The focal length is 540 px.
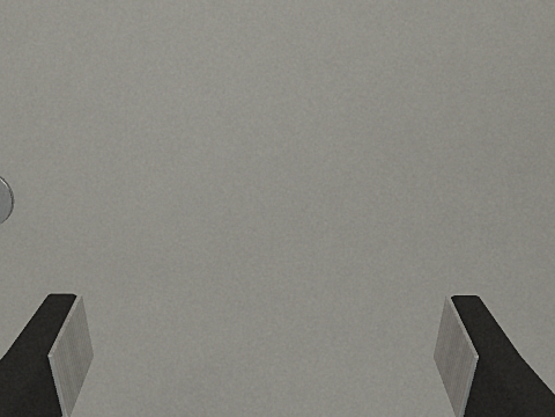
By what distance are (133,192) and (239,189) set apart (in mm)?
37

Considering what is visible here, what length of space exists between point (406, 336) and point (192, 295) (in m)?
0.084

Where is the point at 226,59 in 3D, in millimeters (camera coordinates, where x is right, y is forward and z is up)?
(-17, 180, 49)

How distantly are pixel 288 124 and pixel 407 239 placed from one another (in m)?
0.061

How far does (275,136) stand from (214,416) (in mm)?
113

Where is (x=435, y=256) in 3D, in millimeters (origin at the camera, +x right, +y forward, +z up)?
(59, 203, -18)

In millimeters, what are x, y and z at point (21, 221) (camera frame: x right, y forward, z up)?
(-90, 190, -5)

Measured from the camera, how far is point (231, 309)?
20.4 cm

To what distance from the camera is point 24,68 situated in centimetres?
17.7

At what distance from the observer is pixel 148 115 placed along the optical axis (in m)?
0.184

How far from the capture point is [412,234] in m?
0.200

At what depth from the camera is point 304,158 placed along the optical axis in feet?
0.625

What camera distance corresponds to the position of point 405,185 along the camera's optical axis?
19.6 centimetres

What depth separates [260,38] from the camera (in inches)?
7.07

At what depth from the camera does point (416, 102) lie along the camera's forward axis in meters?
0.188

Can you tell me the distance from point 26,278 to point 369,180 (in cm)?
12.8

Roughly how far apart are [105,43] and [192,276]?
8.5cm

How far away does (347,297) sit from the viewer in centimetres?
20.5

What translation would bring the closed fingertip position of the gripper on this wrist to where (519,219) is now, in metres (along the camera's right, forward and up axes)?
(0.092, 0.068, 0.025)
